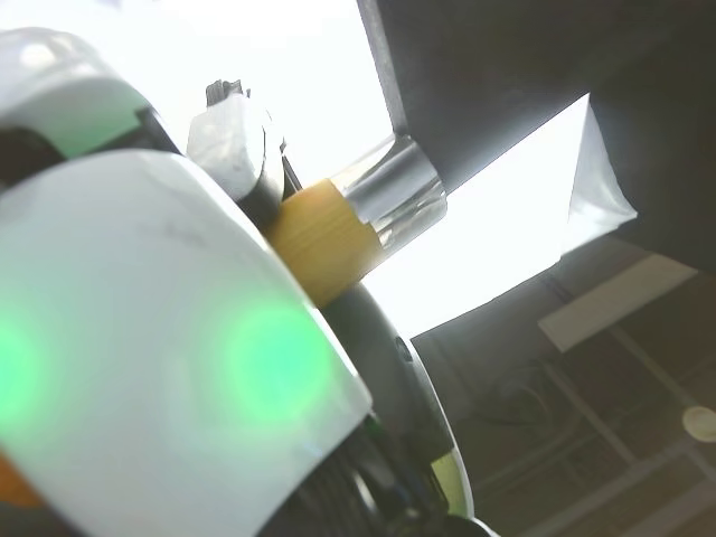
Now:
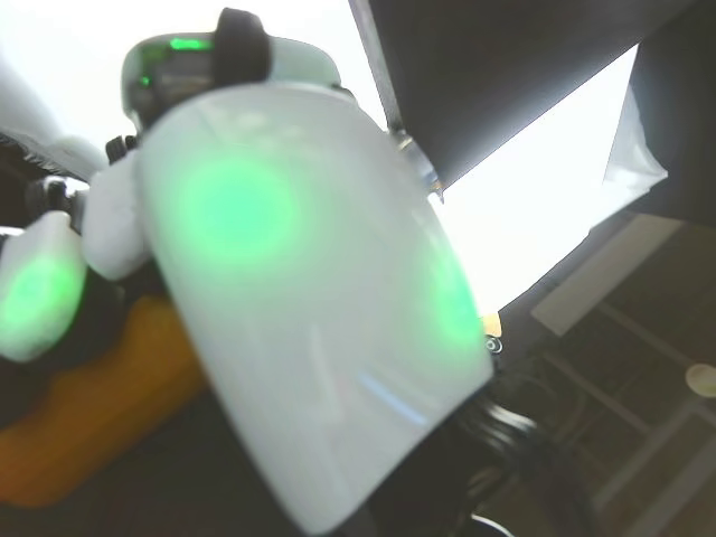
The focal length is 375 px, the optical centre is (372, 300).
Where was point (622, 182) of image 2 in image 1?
[589, 216]
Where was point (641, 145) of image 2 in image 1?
[609, 185]
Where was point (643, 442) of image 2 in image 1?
[626, 471]
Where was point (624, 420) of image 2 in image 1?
[611, 446]
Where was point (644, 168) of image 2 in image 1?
[612, 206]
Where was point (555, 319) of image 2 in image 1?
[560, 334]
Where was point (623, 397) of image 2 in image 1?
[615, 424]
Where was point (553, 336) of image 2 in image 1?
[556, 350]
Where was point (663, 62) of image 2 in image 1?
[619, 113]
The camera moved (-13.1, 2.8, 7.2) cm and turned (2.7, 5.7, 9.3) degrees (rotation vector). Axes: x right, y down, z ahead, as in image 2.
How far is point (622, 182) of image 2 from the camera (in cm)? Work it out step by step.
In image 1: (589, 216)
Lens distortion: too large to triangulate
Depth: about 60.2 cm
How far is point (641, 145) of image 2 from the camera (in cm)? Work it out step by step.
In image 1: (609, 185)
Lens distortion: too large to triangulate
Depth: about 56.6 cm
